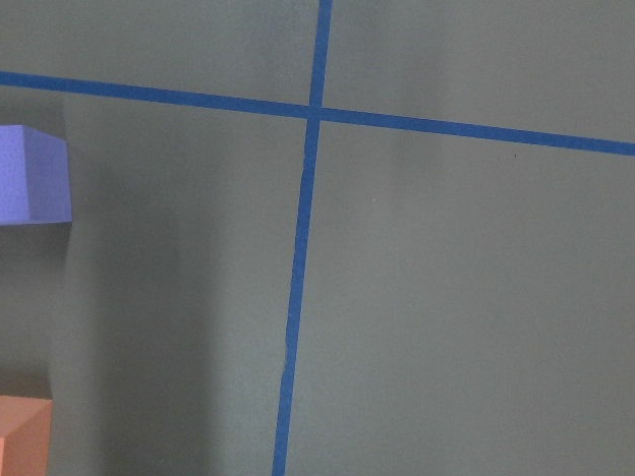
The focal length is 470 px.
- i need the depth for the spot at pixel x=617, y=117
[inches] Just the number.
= 15.2
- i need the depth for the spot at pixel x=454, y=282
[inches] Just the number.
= 15.0
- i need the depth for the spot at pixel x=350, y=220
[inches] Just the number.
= 14.7
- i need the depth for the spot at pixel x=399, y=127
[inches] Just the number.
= 14.7
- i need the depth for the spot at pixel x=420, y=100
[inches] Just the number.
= 14.7
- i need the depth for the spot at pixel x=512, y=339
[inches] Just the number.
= 15.3
